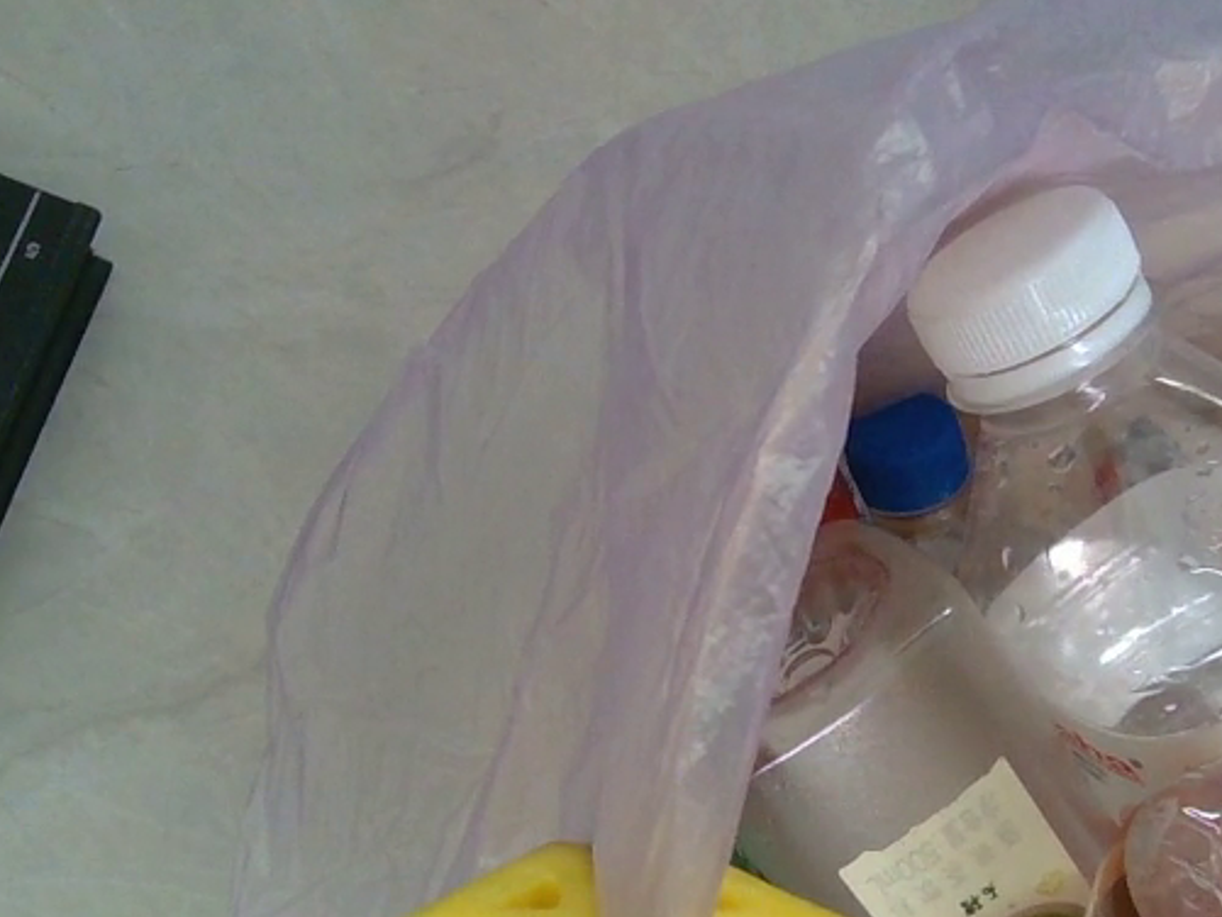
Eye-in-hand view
Q1. The white cap at pixel (1045, 269) doesn't move. Which way, right or left, does the lilac bag at pixel (447, 745) need to travel in the image to reach it?
A1. Right

Q2. The lilac bag at pixel (447, 745) stays where it is. Does the blue cap at pixel (908, 464) need to be moved left or right to reach it?
A2. Left

Q3. Would you say the white cap at pixel (1045, 269) is wider than 6 cm?
A3. No

Q4. If someone dragged the white cap at pixel (1045, 269) to the lilac bag at pixel (447, 745), would that drag bring the object closer to the camera or farther from it?
A4. Farther

Q5. The lilac bag at pixel (447, 745) is fixed. To meet it, should the blue cap at pixel (908, 464) go farther from the camera or closer to the camera? Reply with one of those two words.
A5. Farther

Q6. Assuming the white cap at pixel (1045, 269) stays put, should the blue cap at pixel (908, 464) be carried down or up in the picture to reach it?
A6. Up

Q7. Say whether the lilac bag at pixel (447, 745) appears up or down from the blue cap at pixel (908, 464) in the image.
A7. Down

